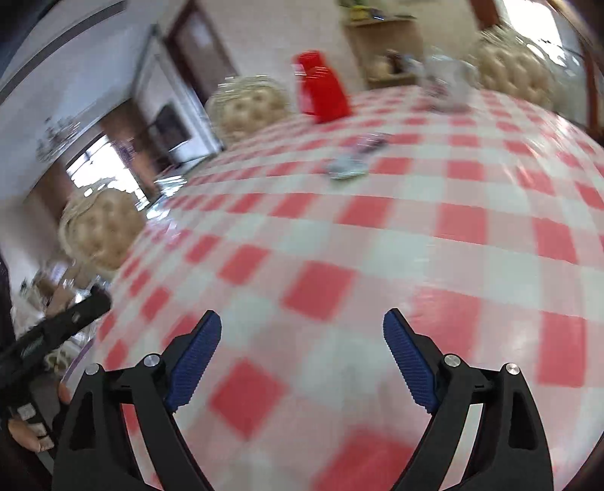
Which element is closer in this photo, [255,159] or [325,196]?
[325,196]

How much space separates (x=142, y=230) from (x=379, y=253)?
2.257ft

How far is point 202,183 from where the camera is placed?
0.650 metres

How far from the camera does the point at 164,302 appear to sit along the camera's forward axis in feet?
0.929

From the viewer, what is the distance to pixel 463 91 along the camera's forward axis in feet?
1.178

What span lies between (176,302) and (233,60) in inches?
77.30

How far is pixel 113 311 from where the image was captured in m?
0.331

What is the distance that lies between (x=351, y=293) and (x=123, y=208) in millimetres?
1290

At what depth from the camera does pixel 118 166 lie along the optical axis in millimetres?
3675

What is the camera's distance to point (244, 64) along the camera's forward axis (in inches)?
54.34

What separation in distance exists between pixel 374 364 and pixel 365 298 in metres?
0.058

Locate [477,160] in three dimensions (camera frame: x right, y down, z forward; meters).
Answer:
(0.258, -0.127, 0.254)

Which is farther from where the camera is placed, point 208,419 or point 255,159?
point 255,159

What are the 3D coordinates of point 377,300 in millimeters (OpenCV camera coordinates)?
(61, 43, 177)

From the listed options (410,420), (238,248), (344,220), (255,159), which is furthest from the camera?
(255,159)

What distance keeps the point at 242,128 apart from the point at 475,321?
4.634ft

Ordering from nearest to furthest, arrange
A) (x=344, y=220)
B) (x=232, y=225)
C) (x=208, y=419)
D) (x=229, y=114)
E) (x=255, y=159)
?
(x=208, y=419) < (x=344, y=220) < (x=232, y=225) < (x=255, y=159) < (x=229, y=114)

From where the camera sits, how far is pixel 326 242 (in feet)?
0.821

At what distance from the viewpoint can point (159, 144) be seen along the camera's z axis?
12.598 feet

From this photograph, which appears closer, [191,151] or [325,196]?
[325,196]

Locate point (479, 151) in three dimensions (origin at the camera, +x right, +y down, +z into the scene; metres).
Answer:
(0.279, -0.150, 0.267)

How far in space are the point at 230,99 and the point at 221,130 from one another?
219mm

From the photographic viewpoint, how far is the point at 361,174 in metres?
0.328
